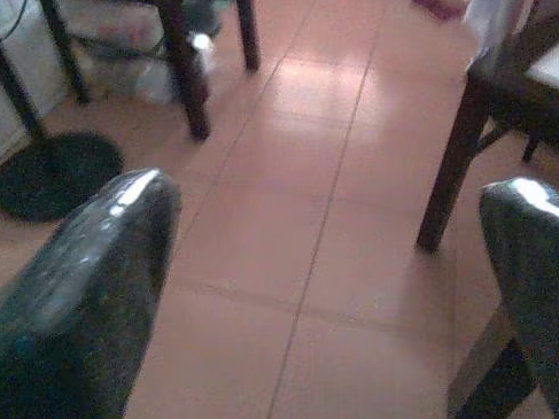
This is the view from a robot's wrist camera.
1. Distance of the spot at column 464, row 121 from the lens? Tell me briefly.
Roughly 27.0 inches from the viewpoint.
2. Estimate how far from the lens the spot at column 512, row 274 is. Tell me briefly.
I'd say 3.4 inches.
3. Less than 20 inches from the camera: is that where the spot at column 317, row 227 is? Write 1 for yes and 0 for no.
0
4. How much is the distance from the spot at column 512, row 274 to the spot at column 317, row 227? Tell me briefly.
About 36.0 inches, straight-line.
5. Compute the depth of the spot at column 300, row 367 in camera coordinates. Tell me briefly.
It's about 32.4 inches away.
